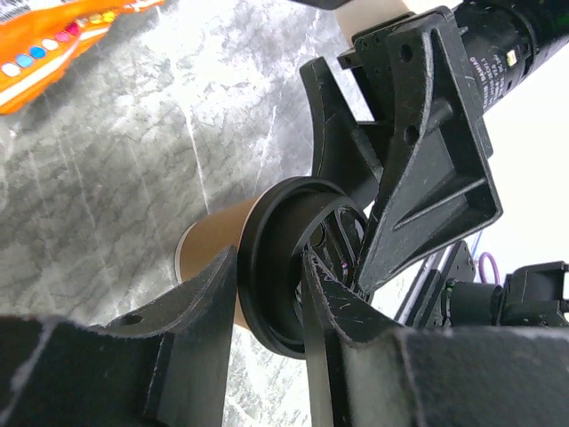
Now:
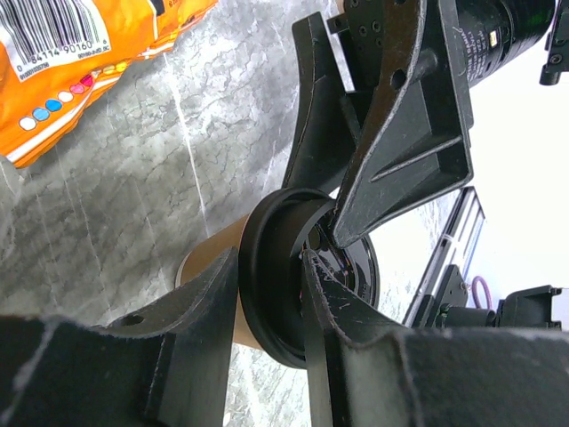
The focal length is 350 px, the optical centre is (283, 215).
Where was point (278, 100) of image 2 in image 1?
[279, 64]
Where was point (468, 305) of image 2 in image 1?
[475, 280]
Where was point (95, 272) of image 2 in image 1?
[90, 230]
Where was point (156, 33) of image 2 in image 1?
out of view
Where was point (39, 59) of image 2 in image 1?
[19, 1]
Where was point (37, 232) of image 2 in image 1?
[31, 188]
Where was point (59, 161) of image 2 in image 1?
[50, 118]
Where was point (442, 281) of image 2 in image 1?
[449, 256]
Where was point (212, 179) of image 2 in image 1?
[209, 142]
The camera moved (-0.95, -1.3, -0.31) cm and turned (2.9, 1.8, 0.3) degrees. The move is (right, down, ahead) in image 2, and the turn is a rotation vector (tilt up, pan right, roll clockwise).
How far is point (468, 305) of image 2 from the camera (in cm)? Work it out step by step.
In image 1: (475, 280)
Lens distortion: small
Corrected for the turn = (475, 280) rotated by (-2.9, -1.8, -0.3) degrees = (463, 296)
Disparity in y = 296 - 305 = -9 px, too small to triangulate
Estimated depth ~ 55.6 cm
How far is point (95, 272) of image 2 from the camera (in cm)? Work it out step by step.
In image 1: (90, 230)
Lens distortion: small
Corrected for the turn = (90, 230) rotated by (-2.9, -1.8, -0.3) degrees = (75, 249)
Disparity in y = 249 - 272 = -23 px
Pixels from centre = 249 - 215 = 34 px
Depth = (focal length * move down - pixels from centre * move ahead) / disparity = (350 * (-1.3) - 34 * (-0.31)) / (-23) = (-455 - (-10.54)) / (-23) = -444.46 / (-23) = 19.3 cm
